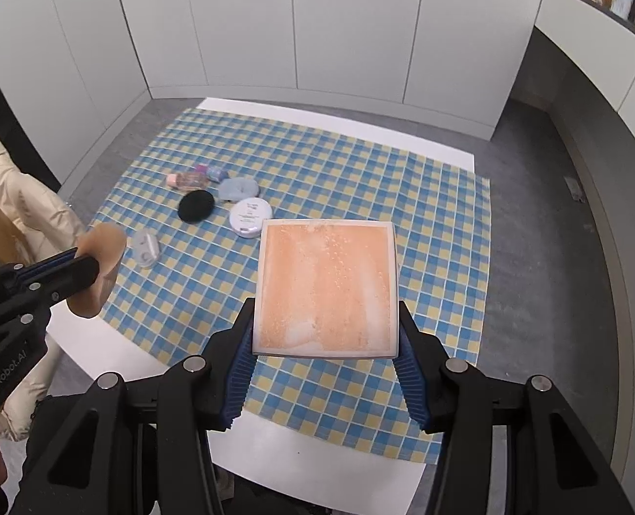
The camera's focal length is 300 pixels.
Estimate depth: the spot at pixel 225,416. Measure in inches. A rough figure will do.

3

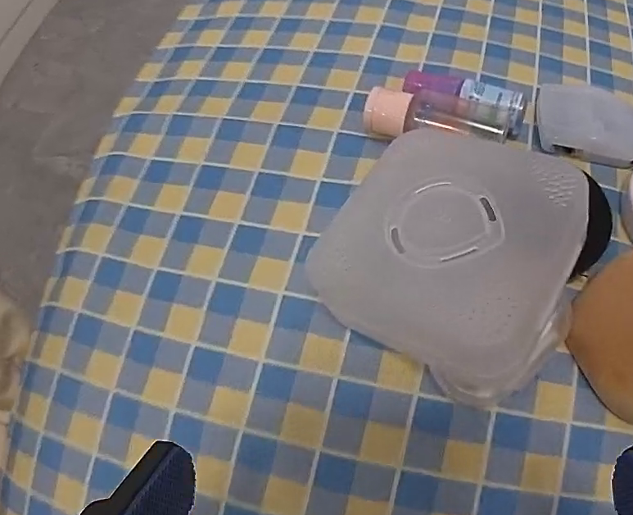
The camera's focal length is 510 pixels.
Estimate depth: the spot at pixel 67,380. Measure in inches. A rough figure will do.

7

